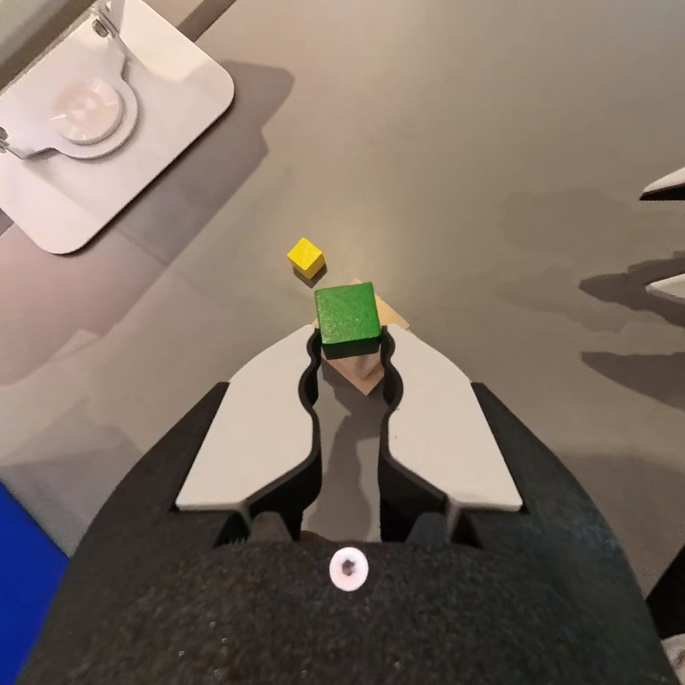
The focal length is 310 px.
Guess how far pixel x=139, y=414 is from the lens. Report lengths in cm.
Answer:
25.6cm
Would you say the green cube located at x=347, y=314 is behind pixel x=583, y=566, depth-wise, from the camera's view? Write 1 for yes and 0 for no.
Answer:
1
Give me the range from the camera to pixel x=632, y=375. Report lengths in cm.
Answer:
23.2cm
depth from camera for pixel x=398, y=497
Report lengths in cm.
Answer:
7.1cm
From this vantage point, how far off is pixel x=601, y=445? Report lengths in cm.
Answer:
22.6cm
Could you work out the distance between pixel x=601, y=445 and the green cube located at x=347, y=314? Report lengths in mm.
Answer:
234mm
